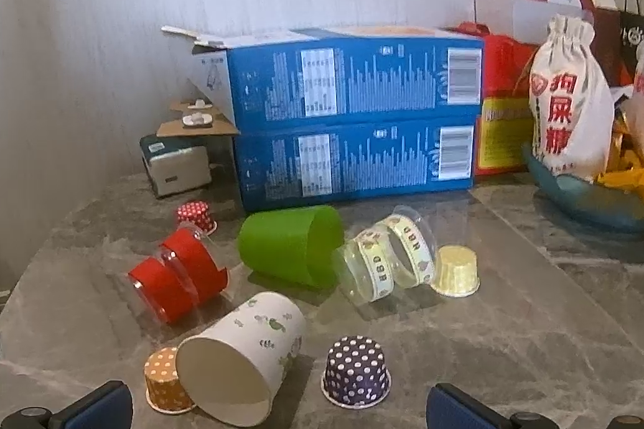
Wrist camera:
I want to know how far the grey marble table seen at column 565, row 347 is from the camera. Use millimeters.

It's roughly 316 mm from the lens.

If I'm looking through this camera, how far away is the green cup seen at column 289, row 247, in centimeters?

I'd say 39.6 cm.

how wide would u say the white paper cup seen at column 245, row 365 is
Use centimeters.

Looks like 6.2 cm.

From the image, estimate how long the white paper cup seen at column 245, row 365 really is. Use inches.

I'd put the white paper cup seen at column 245, row 365 at 3.6 in.

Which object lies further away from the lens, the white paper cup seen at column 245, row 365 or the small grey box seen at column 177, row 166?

The more distant is the small grey box.

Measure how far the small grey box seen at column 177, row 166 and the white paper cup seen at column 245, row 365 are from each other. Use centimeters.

Around 43.7 cm.

